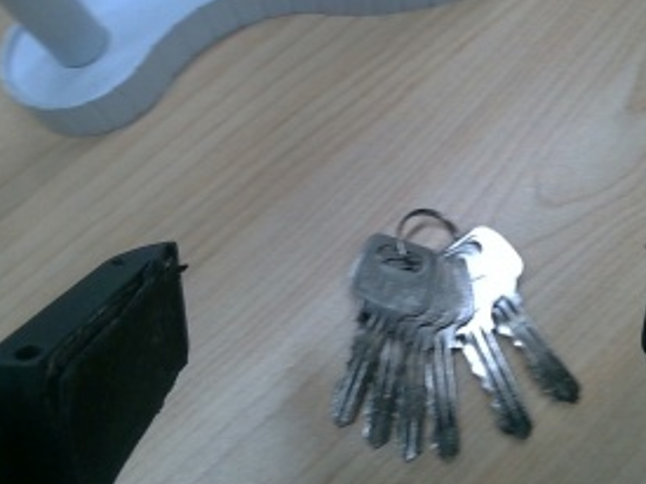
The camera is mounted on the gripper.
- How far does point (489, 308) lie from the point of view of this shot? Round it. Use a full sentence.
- The camera sees point (489, 308) at a depth of 14 centimeters.
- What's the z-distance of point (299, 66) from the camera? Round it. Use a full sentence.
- From the viewpoint of this photo, point (299, 66) is 18 centimeters away.
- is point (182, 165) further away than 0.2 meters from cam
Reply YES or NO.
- NO
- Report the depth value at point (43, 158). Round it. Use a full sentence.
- Relative to the camera, point (43, 158) sits at a depth of 18 centimeters.
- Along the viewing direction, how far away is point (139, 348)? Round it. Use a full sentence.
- In this image, the depth of point (139, 348) is roughly 8 centimeters.
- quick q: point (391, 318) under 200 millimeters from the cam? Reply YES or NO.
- YES
